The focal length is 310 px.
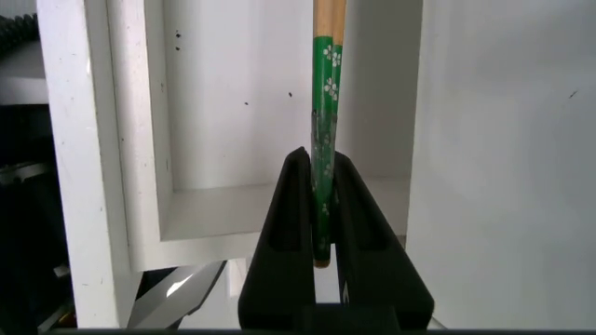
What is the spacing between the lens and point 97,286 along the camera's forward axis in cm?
15.1

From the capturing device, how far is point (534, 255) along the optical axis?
120 mm

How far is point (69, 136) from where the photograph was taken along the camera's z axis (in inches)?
5.37

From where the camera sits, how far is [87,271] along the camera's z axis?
5.86 inches

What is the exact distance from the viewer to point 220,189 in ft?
1.064

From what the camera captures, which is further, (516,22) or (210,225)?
(210,225)

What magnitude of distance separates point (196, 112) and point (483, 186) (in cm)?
26.4

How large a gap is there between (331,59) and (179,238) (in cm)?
15.3

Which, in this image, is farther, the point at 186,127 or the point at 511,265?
the point at 186,127

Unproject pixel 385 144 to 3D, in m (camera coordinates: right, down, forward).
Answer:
(0.112, -0.029, 0.378)

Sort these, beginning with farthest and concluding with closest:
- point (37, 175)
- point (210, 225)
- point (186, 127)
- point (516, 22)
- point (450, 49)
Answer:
point (37, 175)
point (186, 127)
point (210, 225)
point (450, 49)
point (516, 22)

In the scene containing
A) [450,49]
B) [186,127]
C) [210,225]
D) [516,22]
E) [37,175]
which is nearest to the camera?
[516,22]

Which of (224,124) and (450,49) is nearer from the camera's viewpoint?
(450,49)

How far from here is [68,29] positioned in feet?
0.421

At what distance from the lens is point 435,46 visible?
0.529 feet

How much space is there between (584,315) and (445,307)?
6.5 cm

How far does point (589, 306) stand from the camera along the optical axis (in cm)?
10.4

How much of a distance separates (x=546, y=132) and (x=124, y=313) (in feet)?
0.716

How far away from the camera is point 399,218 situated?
9.69 inches

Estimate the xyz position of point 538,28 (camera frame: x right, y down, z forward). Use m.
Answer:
(0.093, -0.054, 0.115)

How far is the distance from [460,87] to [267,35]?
225 millimetres

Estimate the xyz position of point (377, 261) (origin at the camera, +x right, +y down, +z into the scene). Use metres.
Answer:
(0.022, 0.025, 0.079)

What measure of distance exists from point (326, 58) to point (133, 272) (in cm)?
17.2
